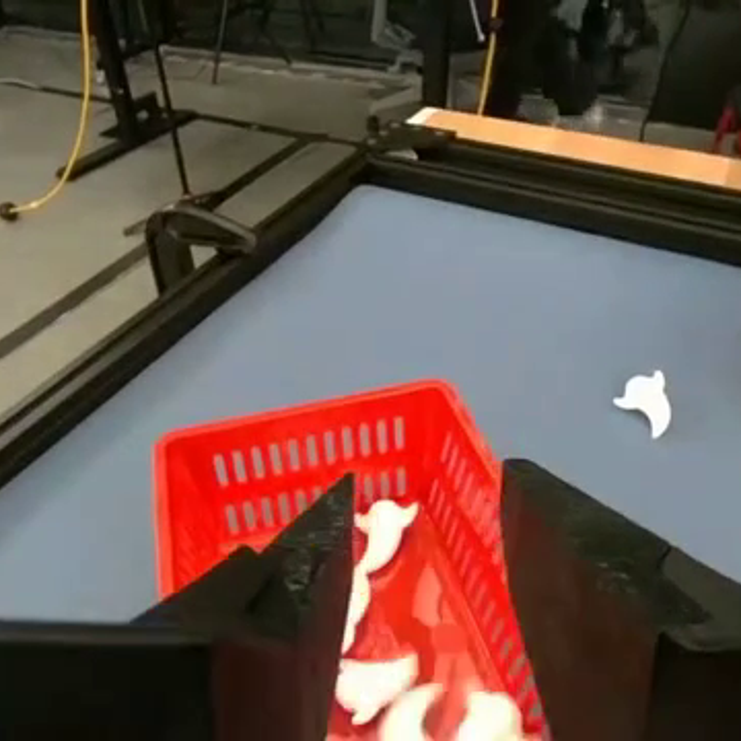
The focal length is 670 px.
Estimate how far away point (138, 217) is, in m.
2.201
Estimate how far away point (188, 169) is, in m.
2.456
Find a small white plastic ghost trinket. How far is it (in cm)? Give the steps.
Location: (643, 398)
Edge pixels: (629, 380), (670, 415)
Size in pixels = sqrt((670 - 629)**2 + (415 - 380)**2) = 54 px
Real size ~ 2.5 cm
Depth = focal length * real size / size in pixels = 670 * 2.5 / 54 = 31.0 cm
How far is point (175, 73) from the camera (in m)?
3.306
